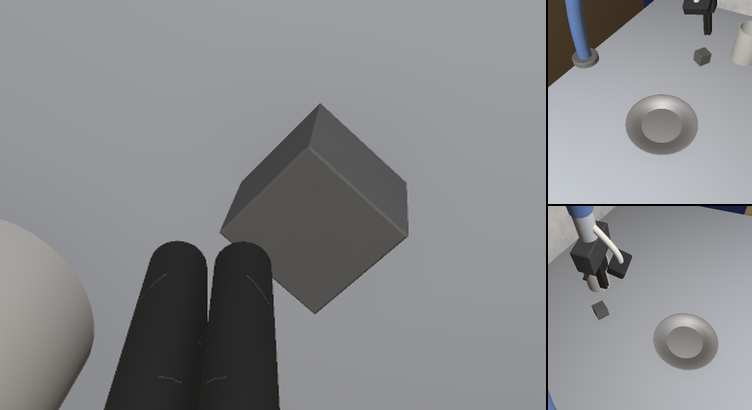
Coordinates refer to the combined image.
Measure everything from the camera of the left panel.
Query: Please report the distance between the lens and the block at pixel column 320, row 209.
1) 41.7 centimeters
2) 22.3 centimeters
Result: 2) 22.3 centimeters
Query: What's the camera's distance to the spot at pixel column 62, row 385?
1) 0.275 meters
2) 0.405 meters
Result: 1) 0.275 meters
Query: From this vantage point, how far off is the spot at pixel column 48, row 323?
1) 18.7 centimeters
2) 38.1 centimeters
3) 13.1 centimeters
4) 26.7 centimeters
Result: 4) 26.7 centimeters
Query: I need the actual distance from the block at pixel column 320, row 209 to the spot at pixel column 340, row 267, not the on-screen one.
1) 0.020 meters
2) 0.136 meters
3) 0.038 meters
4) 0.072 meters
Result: 1) 0.020 meters
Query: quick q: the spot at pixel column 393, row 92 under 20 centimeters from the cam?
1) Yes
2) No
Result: 2) No
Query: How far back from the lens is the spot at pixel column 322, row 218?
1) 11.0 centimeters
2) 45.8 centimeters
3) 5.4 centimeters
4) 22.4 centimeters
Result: 4) 22.4 centimeters
